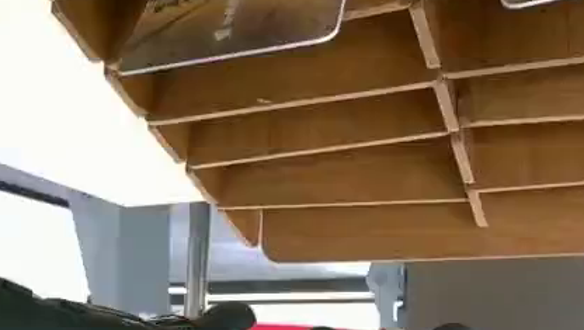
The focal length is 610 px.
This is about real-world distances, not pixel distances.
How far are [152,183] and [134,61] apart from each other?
1.840 ft

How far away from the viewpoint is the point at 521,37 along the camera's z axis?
0.537ft

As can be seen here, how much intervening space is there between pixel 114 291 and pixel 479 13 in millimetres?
1438

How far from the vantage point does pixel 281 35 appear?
0.419 feet

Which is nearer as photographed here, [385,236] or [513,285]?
[385,236]

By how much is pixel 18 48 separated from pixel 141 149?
19.6 centimetres

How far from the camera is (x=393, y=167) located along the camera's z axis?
0.748 feet

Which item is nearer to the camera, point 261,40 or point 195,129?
point 261,40

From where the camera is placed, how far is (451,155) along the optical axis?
221mm

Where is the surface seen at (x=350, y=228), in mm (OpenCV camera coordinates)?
(24, 26, 250)

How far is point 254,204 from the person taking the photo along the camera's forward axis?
0.803 ft

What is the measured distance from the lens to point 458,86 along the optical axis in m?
0.188

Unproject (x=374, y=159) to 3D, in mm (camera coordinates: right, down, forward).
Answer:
(32, -2, 232)

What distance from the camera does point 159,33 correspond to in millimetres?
146

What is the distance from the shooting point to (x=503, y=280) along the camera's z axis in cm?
35.4

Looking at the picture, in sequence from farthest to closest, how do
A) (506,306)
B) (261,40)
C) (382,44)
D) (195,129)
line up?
(506,306) → (195,129) → (382,44) → (261,40)

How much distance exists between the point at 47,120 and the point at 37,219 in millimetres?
3609

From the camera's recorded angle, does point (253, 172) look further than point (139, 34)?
Yes

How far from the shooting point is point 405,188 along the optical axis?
8.78 inches

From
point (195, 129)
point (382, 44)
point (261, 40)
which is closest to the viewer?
point (261, 40)

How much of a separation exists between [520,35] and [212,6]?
0.272 feet

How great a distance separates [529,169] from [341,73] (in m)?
0.071

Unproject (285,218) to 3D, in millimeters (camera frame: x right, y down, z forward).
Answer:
(-2, 23, 263)
